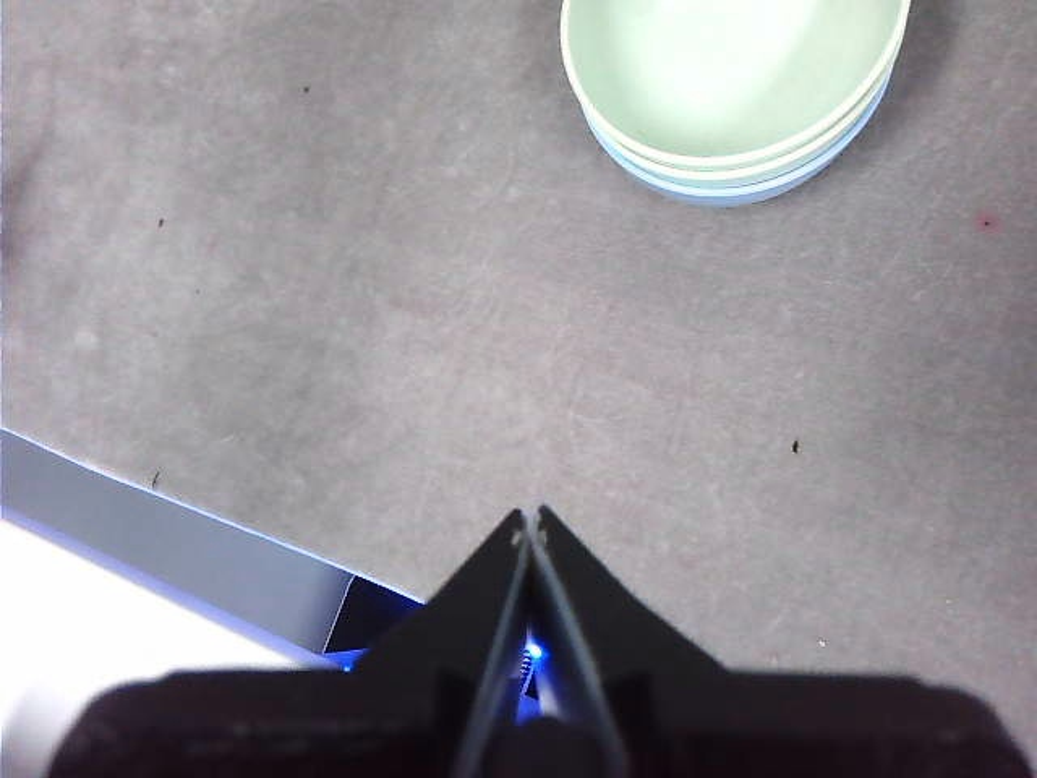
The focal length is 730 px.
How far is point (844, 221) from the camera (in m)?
0.351
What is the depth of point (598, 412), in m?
0.366
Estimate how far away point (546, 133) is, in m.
0.400
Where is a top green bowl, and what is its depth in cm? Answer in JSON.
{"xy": [710, 85], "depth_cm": 37.9}
